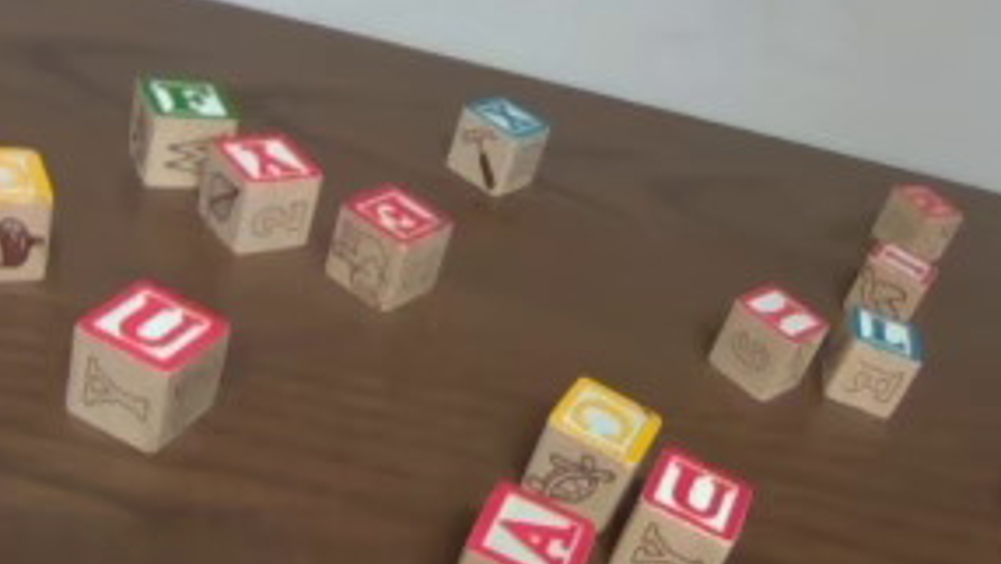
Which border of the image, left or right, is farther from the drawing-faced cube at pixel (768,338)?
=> left
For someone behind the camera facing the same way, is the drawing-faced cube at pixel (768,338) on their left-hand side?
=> no
